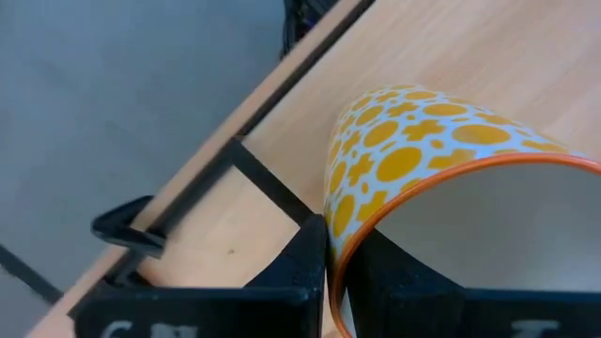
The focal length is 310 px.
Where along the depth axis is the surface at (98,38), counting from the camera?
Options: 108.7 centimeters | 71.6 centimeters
108.7 centimeters
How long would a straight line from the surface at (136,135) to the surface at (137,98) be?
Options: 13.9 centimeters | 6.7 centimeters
13.9 centimeters
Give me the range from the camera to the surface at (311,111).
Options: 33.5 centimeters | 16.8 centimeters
33.5 centimeters
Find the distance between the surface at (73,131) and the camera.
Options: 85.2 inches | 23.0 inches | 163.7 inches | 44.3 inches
44.3 inches
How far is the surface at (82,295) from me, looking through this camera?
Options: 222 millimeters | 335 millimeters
335 millimeters
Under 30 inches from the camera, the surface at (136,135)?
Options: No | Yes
No
